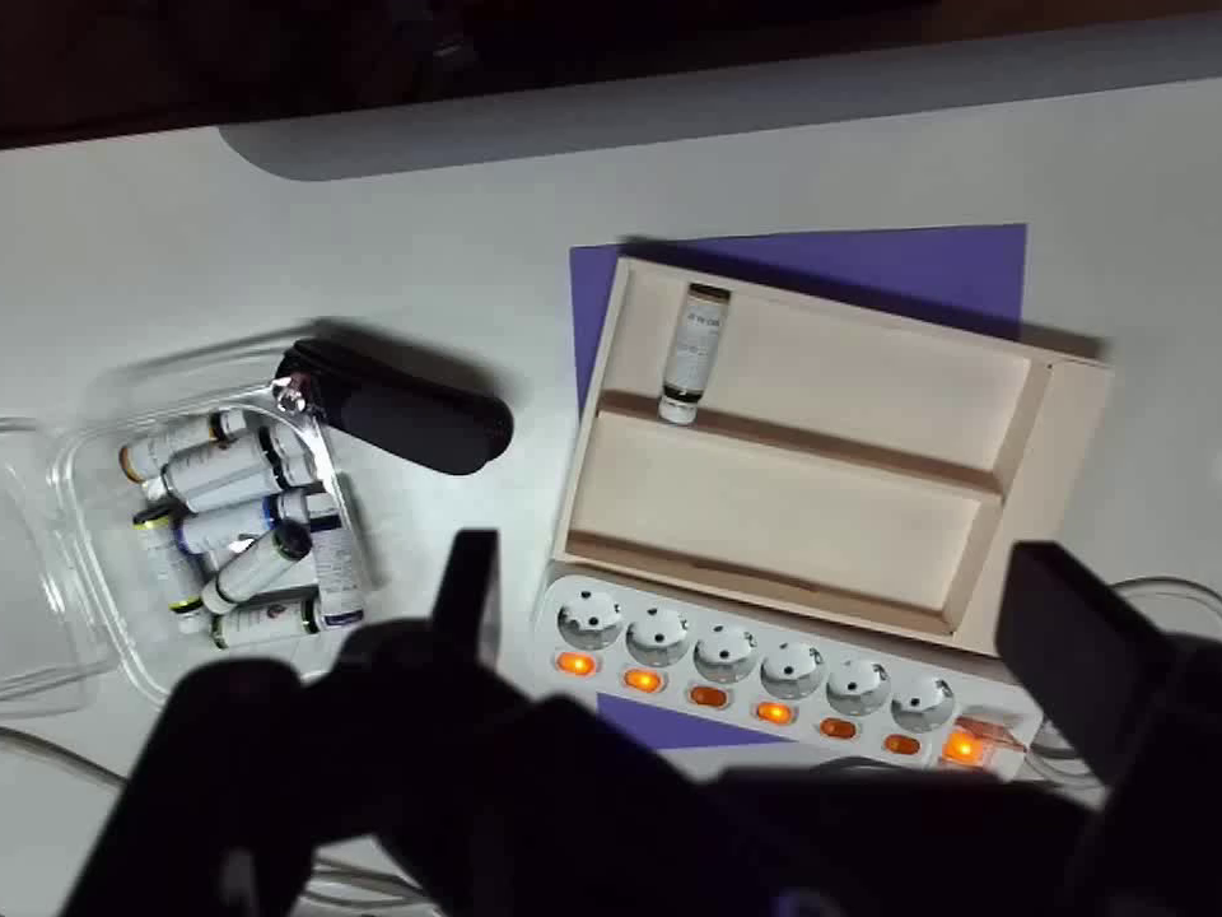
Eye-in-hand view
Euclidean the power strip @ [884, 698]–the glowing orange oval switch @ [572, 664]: 19.1cm.
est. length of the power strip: 30.9cm.
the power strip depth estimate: 56.8cm.
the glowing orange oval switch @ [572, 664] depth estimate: 55.6cm.
